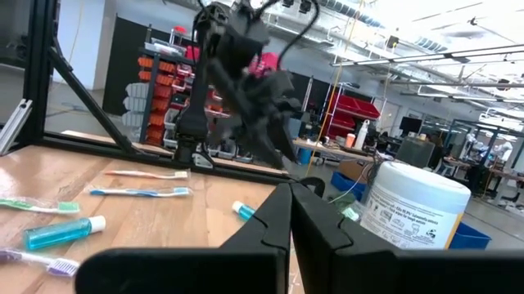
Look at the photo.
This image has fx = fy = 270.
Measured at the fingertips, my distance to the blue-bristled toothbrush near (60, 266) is 13.1 in.
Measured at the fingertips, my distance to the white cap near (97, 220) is 15.2 in.
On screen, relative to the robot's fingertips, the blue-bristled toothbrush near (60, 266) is lower.
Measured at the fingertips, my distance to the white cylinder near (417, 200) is 10.4 in.
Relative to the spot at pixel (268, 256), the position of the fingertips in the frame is higher.
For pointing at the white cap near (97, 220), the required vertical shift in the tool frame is down.
